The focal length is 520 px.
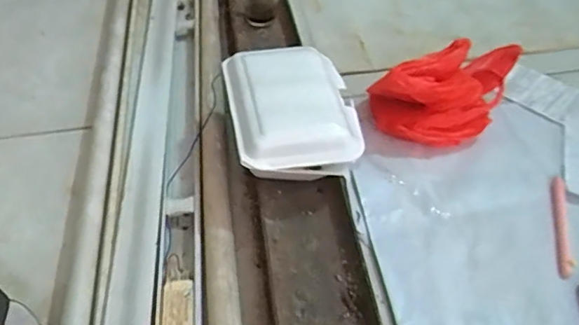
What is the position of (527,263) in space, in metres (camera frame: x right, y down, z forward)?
(0.250, 0.106, 0.549)

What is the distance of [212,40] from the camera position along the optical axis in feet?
2.662

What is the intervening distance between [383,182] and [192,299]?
0.849ft

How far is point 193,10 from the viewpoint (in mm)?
897

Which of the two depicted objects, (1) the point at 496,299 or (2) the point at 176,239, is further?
(2) the point at 176,239

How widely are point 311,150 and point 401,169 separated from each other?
0.166 m

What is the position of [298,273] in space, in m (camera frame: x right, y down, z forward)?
(0.009, 0.111, 0.523)

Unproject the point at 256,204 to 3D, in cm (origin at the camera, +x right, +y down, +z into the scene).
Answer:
(-3.9, 5.0, 61.3)

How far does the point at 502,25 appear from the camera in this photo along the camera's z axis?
875mm

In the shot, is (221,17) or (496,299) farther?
(221,17)

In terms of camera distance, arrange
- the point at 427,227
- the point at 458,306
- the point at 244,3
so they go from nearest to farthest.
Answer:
the point at 458,306 → the point at 427,227 → the point at 244,3

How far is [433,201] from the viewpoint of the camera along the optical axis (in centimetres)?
60.5

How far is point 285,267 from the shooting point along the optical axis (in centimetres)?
52.7

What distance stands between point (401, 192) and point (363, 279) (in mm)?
143

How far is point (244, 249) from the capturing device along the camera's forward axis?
58.1 cm

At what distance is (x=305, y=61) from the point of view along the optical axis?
1.979ft

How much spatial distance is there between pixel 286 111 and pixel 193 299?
21.0cm

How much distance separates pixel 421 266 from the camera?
1.809 ft

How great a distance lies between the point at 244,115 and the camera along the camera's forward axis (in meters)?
0.546

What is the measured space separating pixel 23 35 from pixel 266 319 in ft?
2.241

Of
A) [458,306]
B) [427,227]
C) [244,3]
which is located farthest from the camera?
[244,3]

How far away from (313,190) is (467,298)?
0.647 ft
